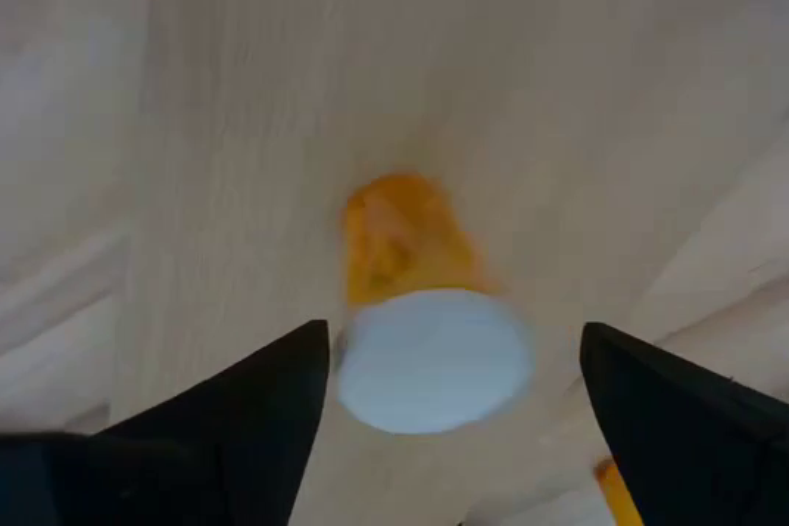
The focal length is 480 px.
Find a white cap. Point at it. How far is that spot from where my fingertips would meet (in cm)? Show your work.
Where the fingertips would meet: pixel (465, 348), depth ≈ 11.0 cm
White cap: pixel (436, 369), depth ≈ 10.6 cm
Forward = object depth - fingertip depth = 10.6 - 11.0 = -0.4 cm
Right of the fingertips ≈ -0.7 cm
Down from the fingertips ≈ 0.4 cm
Distance = √(forward² + right² + down²) = √((-0.4)² + (-0.7)² + 0.4²) = 0.9 cm
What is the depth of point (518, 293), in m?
0.19
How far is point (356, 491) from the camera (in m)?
0.26
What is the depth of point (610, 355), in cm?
9.5
